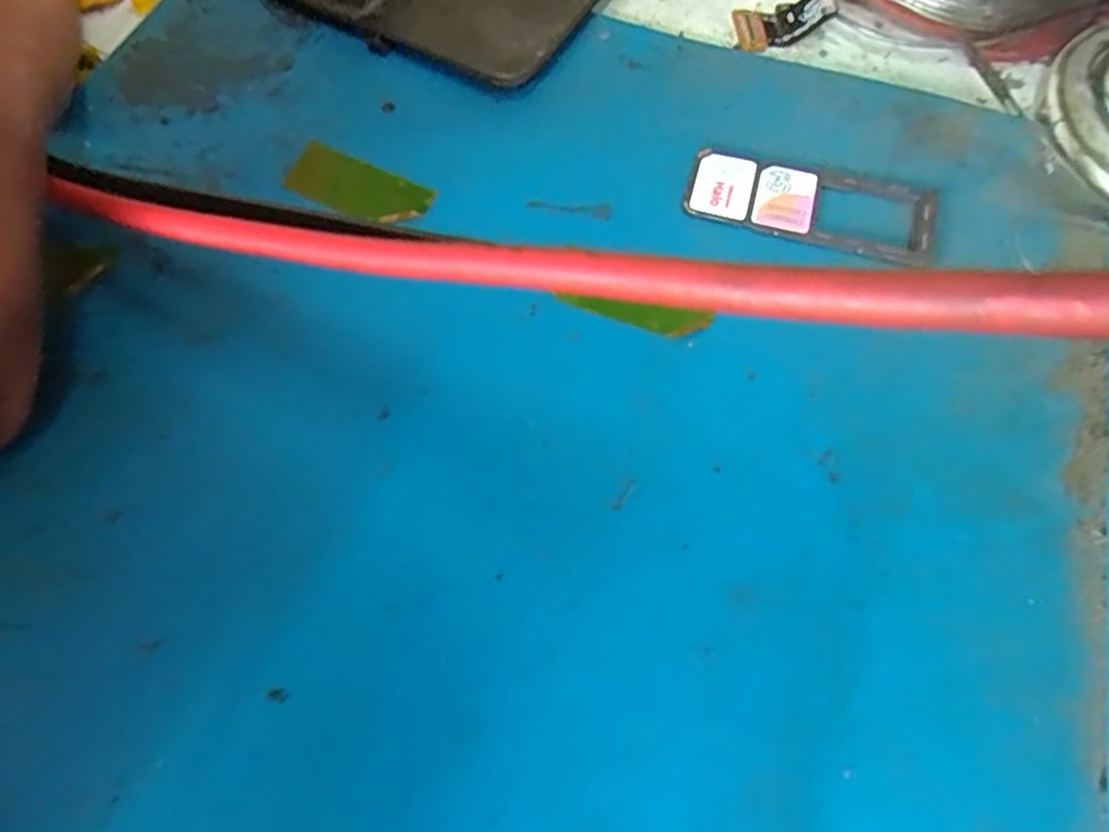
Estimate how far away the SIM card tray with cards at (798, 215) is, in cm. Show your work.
Opposite edges: (690, 174), (934, 234)
Real size ~ 3.8 cm
Size in the image = sqrt((934 - 690)**2 + (234 - 174)**2) = 251 px
Focal length ~ 670 px
Distance = focal length * real size / size in the image = 670 * 3.8 / 251 = 10.1 cm
